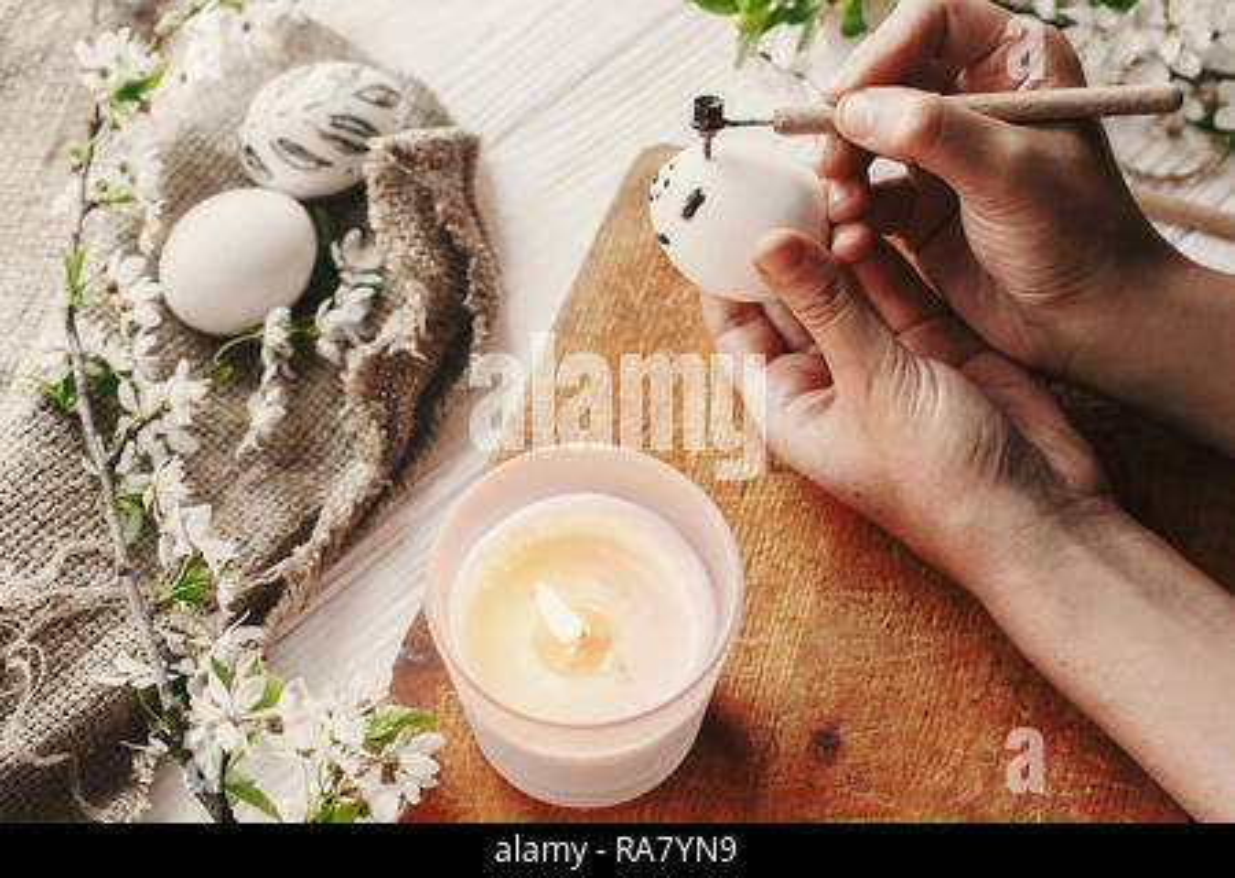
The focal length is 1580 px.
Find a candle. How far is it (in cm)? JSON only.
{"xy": [583, 618], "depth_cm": 46.5}
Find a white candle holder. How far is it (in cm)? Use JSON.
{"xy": [610, 739], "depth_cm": 43.5}
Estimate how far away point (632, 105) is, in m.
0.65
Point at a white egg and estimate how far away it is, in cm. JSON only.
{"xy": [731, 212], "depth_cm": 49.8}
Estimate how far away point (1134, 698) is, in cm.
49.6
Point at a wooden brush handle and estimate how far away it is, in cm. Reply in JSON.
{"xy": [1019, 108], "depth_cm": 49.8}
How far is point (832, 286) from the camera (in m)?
0.50
